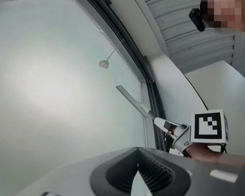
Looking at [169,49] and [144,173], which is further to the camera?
[169,49]

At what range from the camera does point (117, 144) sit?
0.681 feet

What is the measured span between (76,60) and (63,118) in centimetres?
15.6

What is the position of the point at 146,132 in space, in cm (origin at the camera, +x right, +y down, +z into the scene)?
(11.4, 17.1, 36.5)

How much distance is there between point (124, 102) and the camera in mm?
334

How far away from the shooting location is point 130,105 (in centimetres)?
36.9

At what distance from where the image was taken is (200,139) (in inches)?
3.46

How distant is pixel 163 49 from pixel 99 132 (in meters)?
1.40

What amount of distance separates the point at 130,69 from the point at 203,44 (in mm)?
1719

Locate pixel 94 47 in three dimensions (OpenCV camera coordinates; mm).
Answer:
(-114, -194, 302)

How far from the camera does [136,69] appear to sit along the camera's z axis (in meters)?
0.57

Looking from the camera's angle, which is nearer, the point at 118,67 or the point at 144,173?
the point at 144,173

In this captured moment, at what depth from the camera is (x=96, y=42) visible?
1.080ft

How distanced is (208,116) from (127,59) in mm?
527

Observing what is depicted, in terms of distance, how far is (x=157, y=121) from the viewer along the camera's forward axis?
0.21 meters

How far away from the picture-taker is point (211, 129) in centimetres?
8.0

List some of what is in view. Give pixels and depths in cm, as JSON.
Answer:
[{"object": "squeegee", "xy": [131, 100], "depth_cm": 32.3}]

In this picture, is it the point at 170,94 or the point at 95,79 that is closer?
the point at 95,79
